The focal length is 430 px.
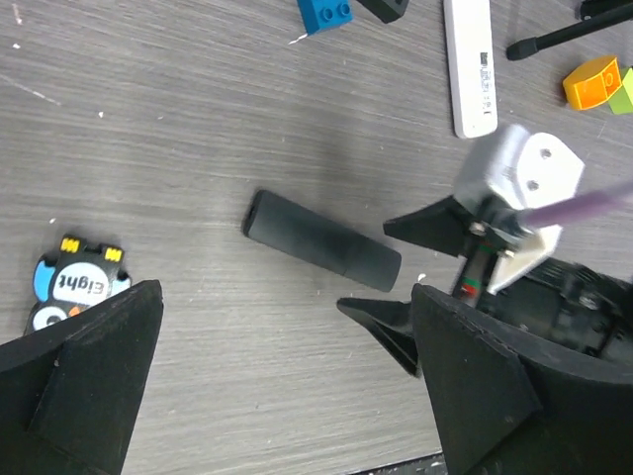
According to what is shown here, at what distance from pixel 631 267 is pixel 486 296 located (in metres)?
0.541

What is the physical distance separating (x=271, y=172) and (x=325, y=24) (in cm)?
11.6

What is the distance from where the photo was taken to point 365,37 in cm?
35.7

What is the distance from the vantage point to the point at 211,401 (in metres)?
0.321

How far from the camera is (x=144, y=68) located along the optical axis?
27.1 centimetres

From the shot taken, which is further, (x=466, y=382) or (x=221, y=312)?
(x=221, y=312)

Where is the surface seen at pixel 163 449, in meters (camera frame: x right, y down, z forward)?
(-0.113, 0.156, 0.306)

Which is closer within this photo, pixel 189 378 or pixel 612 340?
pixel 612 340

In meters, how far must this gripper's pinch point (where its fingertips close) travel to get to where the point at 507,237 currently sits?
0.111

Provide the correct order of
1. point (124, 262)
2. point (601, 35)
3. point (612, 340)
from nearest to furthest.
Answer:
1. point (612, 340)
2. point (124, 262)
3. point (601, 35)

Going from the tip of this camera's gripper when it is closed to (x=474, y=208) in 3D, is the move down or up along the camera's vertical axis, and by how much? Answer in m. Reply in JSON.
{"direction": "up", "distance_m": 0.032}

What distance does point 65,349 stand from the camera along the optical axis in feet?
0.276

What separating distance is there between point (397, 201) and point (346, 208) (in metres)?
0.056

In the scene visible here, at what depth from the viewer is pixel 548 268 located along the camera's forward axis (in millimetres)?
245

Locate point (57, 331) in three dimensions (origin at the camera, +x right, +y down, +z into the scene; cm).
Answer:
(-6.0, 2.2, 9.4)

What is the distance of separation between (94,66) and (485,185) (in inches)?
9.31

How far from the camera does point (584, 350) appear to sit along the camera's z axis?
234 mm

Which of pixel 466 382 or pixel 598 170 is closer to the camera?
pixel 466 382

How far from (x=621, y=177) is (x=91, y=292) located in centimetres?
65.2

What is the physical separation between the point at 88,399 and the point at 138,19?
255 mm

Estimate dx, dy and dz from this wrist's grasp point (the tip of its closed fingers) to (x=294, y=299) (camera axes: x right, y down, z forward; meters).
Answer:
(-0.007, 0.032, 0.200)

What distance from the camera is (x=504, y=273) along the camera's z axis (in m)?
0.228

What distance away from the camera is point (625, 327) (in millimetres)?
226

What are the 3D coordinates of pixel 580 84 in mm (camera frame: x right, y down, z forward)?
(281, -164, 469)

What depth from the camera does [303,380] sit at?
363 millimetres

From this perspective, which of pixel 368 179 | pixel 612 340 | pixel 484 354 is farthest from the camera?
pixel 368 179

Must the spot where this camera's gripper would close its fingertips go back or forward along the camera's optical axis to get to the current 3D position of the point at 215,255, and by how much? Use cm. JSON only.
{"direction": "forward", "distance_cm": 16.1}
